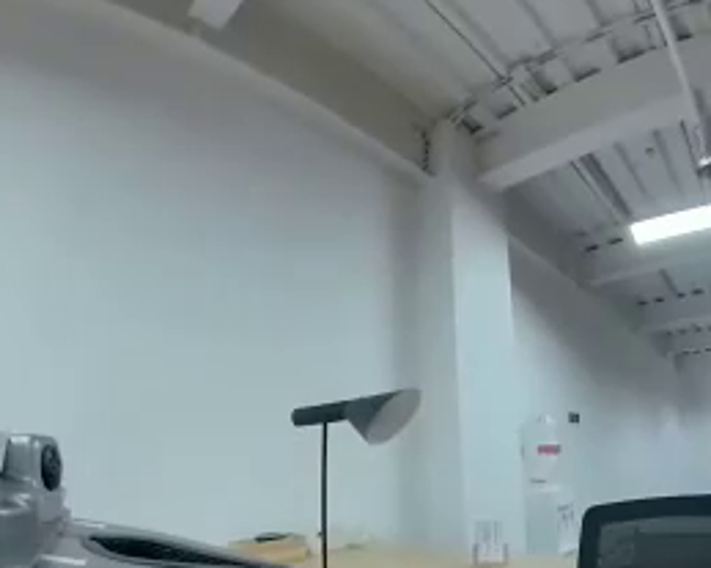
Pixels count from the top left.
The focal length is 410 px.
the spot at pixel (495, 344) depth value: 2082 millimeters.
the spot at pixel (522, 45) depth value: 1982 millimeters.
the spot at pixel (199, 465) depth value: 1323 millimeters.
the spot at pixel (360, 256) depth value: 2051 millimeters.
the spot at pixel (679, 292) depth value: 4007 millimeters.
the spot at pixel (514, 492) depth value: 1802 millimeters.
